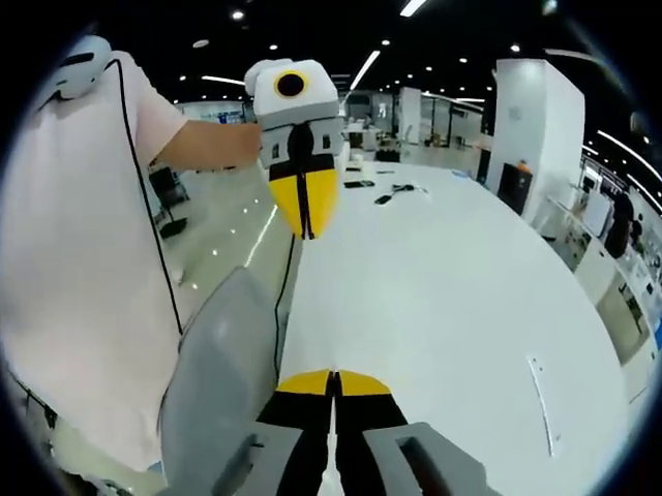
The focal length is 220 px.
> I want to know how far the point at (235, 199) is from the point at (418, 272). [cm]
373.4
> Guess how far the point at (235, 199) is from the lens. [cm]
352.1
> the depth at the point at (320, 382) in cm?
8.9
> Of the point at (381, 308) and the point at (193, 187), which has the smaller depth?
point at (381, 308)
